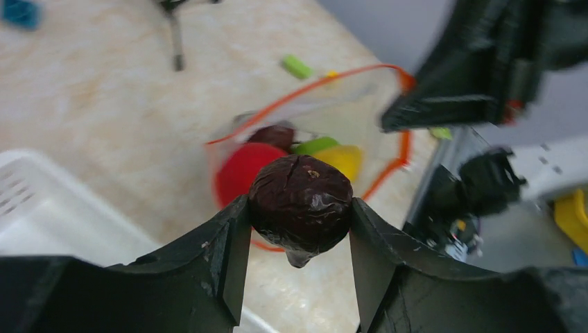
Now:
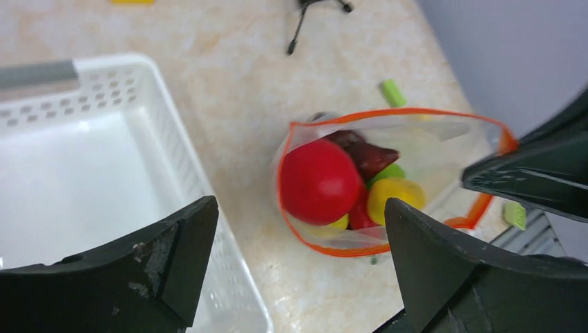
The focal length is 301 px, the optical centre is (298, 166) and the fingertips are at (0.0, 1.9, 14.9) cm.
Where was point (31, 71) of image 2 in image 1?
out of view
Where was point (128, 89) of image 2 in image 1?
[18, 191]
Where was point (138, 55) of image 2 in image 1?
[11, 153]
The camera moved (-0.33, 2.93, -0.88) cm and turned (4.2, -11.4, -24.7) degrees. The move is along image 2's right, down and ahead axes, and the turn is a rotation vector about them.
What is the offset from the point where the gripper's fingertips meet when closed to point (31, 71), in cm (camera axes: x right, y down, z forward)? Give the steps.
Match in image 1: out of view, so can't triangulate
Estimated depth ≈ 24.1 cm
Right of the camera ≈ -21.7 cm
Down from the camera ≈ -7.7 cm
From the fingertips = (right, down, depth) − fingertips = (-21.7, -7.7, 24.1) − (0.0, 1.9, 14.9) = (-21.7, -9.6, 9.2) cm
Between the fingers? no
